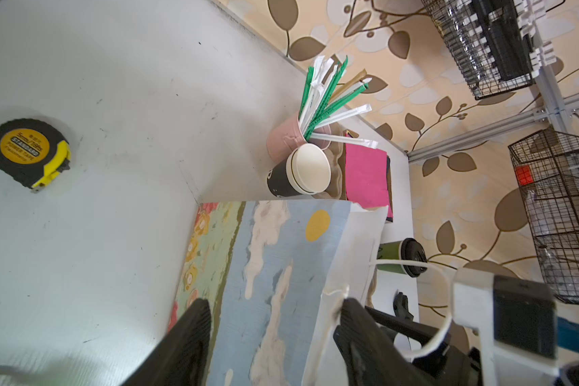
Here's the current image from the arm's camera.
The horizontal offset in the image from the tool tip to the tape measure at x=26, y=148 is 0.301m left.
